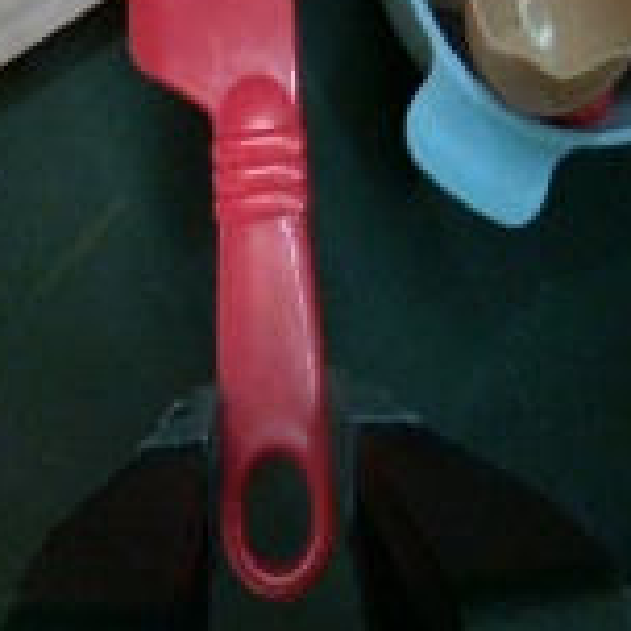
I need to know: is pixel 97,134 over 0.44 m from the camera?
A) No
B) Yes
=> A
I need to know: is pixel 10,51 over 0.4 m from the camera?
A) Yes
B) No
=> B
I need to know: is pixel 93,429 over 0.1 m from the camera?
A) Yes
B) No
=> A
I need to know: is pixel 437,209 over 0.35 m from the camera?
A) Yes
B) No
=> B
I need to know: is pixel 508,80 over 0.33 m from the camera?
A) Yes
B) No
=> B
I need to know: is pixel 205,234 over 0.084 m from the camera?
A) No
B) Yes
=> B
